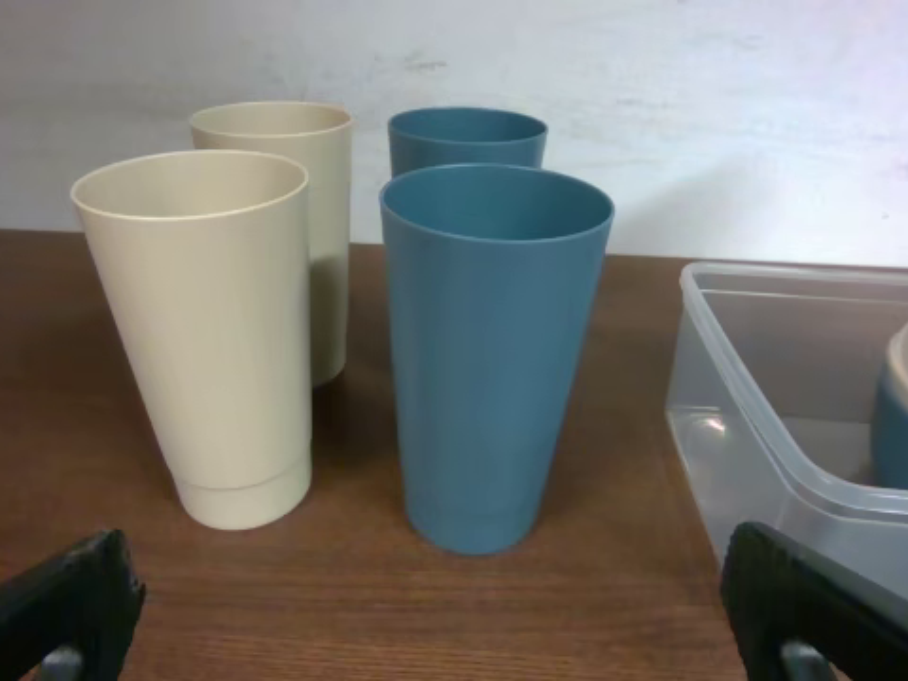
For the fingers to line up with the container seen at 789,328, the hand should shift 21 cm to the right.
Only counting the approach direction, the container seen at 789,328 is forward of the fingertip plane by 26 cm.
The approach-axis offset between the TCP and the blue cup seen at 470,428 is 14 cm.
The blue cup seen at 470,428 lies to the gripper's right.
